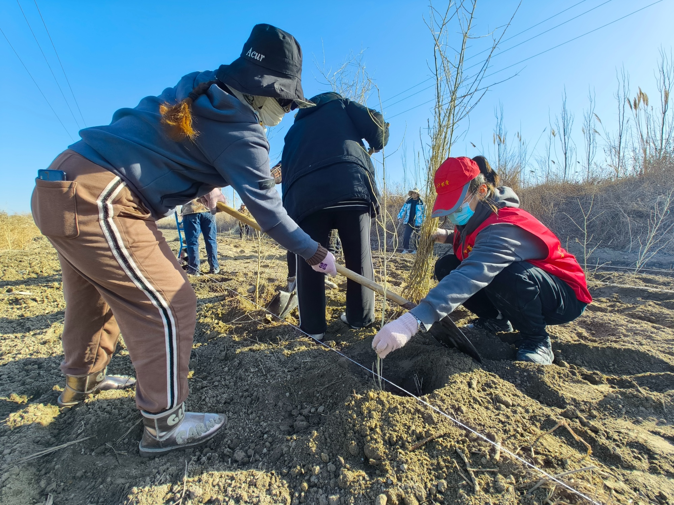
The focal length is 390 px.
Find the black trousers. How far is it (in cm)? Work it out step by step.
Location: (520, 296)
Endpoints: (435, 273), (582, 312)
Size in pixels = √((582 − 435)² + (312 − 273)²) = 152 px
Real size ≈ 61.8 cm
Distance = focal length × real size ÷ size in pixels = 390 × 61.8 ÷ 152 = 158.6 cm
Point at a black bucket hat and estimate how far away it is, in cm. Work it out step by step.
Location: (267, 66)
Endpoints: (220, 65), (301, 78)
Size in pixels = √((301 − 220)² + (78 − 65)²) = 82 px
Real size ≈ 24.6 cm
Distance = focal length × real size ÷ size in pixels = 390 × 24.6 ÷ 82 = 117.0 cm
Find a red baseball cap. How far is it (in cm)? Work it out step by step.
Location: (453, 183)
Endpoints: (437, 216), (465, 157)
Size in pixels = √((465 − 437)² + (216 − 157)²) = 65 px
Real size ≈ 26.6 cm
Distance = focal length × real size ÷ size in pixels = 390 × 26.6 ÷ 65 = 159.6 cm
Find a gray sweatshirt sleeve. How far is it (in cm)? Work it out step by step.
Location: (480, 268)
Endpoints: (416, 317), (528, 232)
Size in pixels = √((528 − 416)² + (317 − 232)²) = 141 px
Real size ≈ 50.4 cm
Distance = focal length × real size ÷ size in pixels = 390 × 50.4 ÷ 141 = 139.4 cm
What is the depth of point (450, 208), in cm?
158.5
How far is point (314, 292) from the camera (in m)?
1.79
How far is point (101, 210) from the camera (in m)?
1.02
